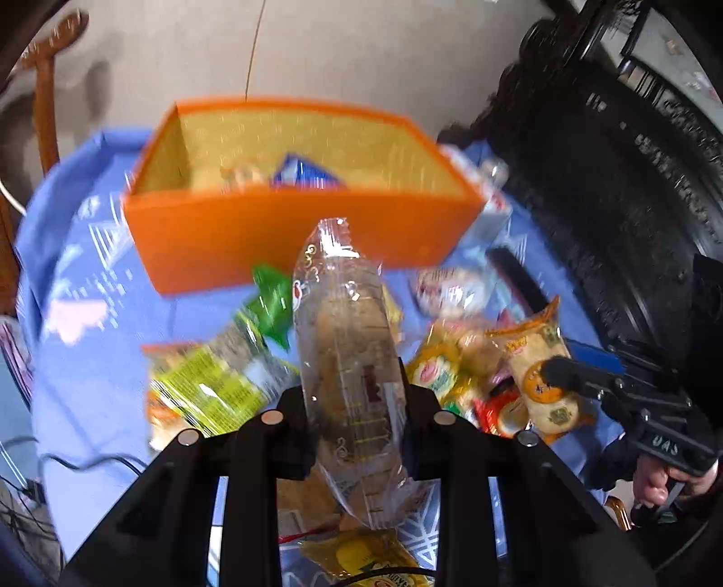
Operator: Next: depth of the surface at [243, 167] minus depth of the surface at [575, 367]. Answer in inches.
Robot: 7.4 inches
Operator: Say whether the surface at [531, 290] sits closer to the lens than the surface at [401, 104] does.
Robot: yes
Operator: From where this photo was taken, how far away is the surface at [143, 381] (inches)?
Robot: 7.0 inches
Operator: Tell me the distance between the surface at [531, 290] and the surface at [401, 104]. Answer in inches.
Robot: 17.1 inches
Operator: I'm trying to tell which is farther from the camera, the surface at [312, 510] or the surface at [457, 82].
Robot: the surface at [457, 82]
Operator: Using depth, how far is the surface at [243, 167] from the surface at [457, 82] (inches)?
Robot: 18.6 inches
